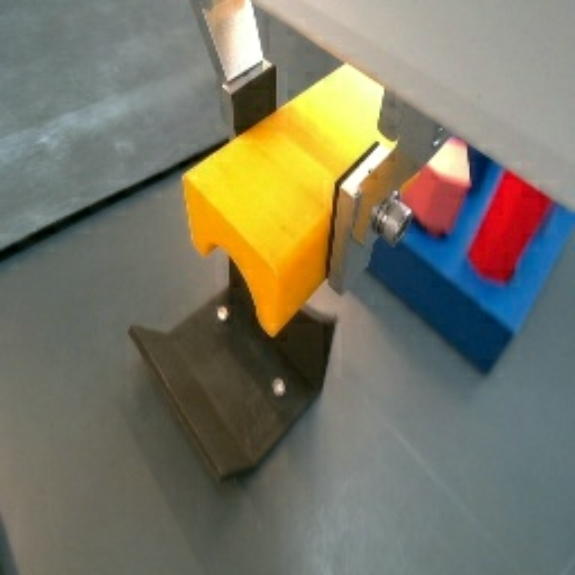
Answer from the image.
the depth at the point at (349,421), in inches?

11.2 inches

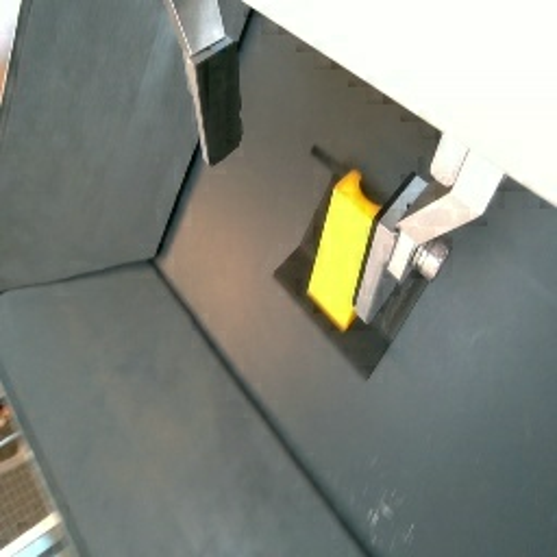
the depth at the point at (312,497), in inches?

14.2 inches

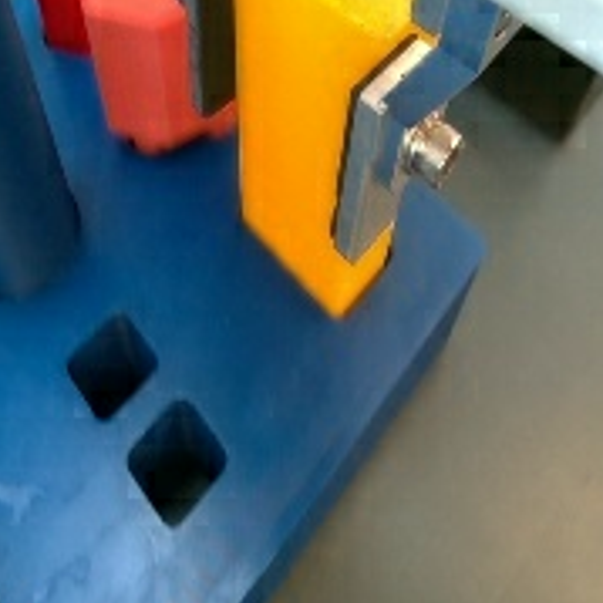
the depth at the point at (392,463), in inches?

8.3 inches

